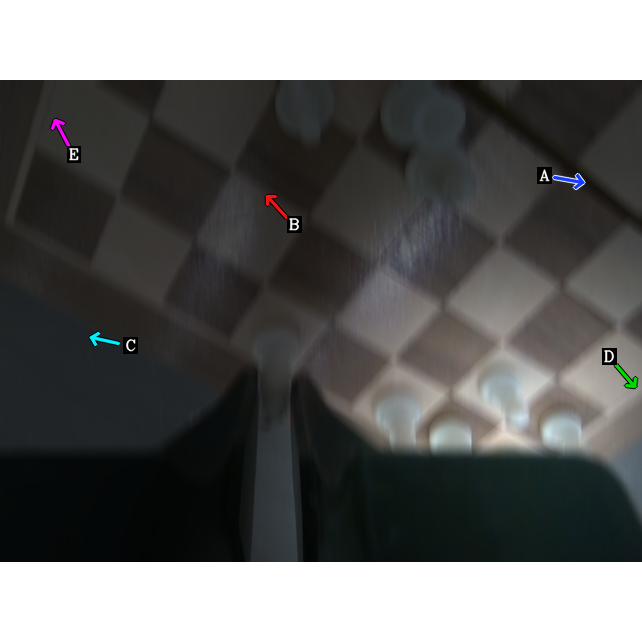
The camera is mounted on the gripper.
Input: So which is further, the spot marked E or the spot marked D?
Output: the spot marked D
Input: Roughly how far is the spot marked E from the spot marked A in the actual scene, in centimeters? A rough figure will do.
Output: 18 cm
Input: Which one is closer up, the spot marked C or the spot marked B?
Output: the spot marked B
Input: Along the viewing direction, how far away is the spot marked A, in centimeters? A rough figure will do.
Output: 15 cm
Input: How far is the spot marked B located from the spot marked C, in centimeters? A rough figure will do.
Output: 12 cm
